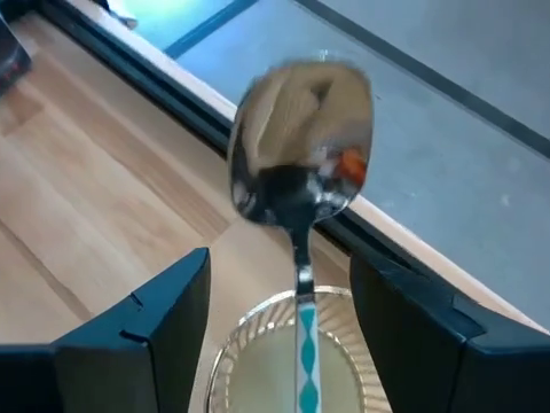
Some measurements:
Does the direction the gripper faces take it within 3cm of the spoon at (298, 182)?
Yes

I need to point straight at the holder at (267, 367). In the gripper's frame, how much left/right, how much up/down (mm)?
1mm to the left, 115mm down

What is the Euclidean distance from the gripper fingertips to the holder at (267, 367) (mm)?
142mm

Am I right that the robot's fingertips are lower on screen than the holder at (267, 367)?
No

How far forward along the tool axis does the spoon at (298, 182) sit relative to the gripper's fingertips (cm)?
3.3cm

